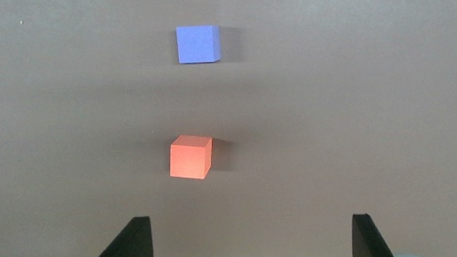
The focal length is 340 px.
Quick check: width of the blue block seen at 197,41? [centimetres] 6.9 cm
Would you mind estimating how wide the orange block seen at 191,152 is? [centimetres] 7.0 cm
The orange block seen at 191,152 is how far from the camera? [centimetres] 60.4 cm
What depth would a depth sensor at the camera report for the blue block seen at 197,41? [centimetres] 56.4 cm
